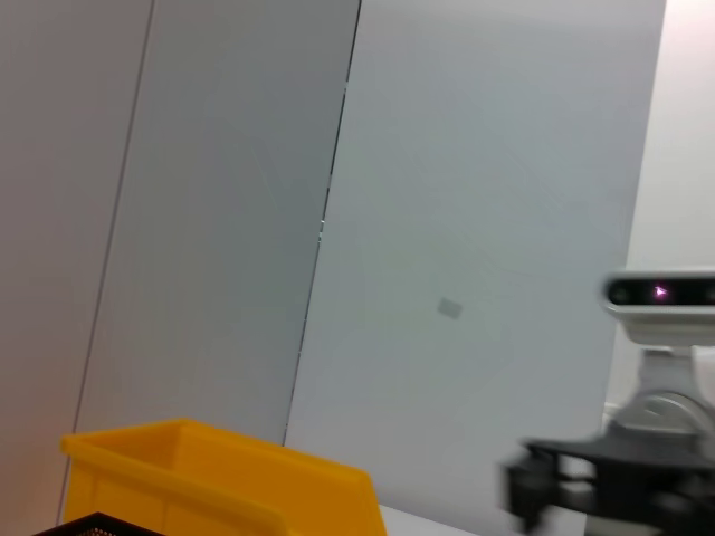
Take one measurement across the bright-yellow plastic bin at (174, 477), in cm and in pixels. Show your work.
Physical size ≈ 21.8 cm
Edge pixels: (70, 477), (369, 477)
Size in the image = 369 − 70 = 299 px
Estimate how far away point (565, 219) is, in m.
0.865
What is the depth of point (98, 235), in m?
0.578
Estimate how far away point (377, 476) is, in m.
0.920
